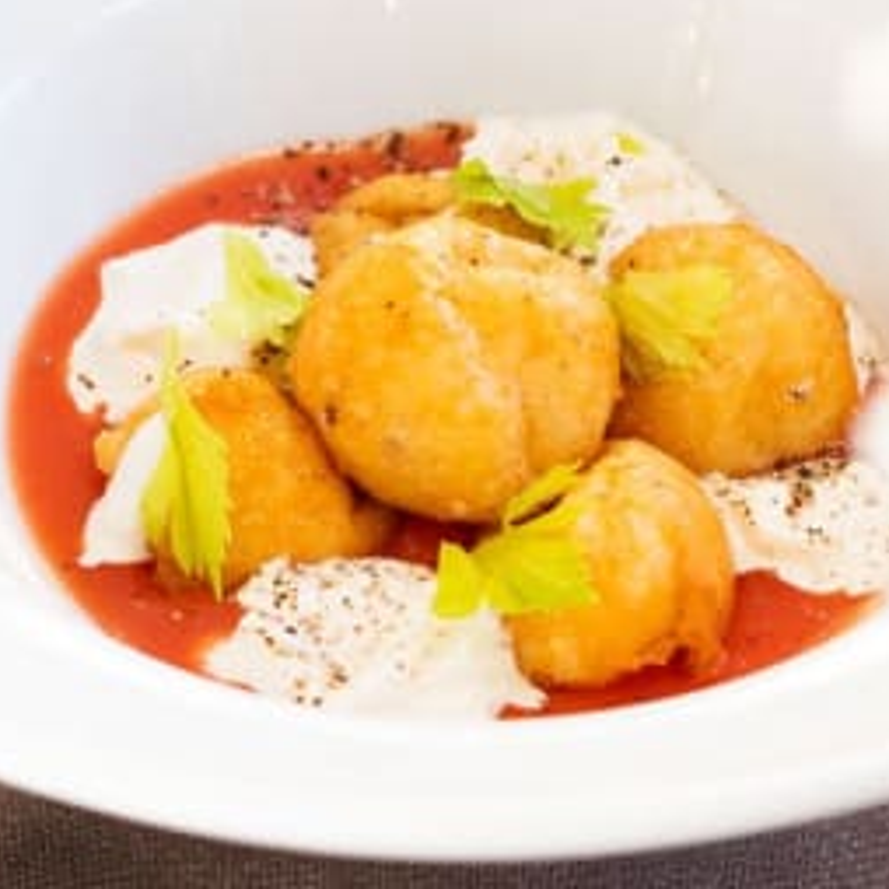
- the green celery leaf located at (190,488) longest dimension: 0.032 meters
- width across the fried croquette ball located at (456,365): 0.041 meters
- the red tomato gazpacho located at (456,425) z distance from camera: 0.535 meters
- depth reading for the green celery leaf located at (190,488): 0.539 meters
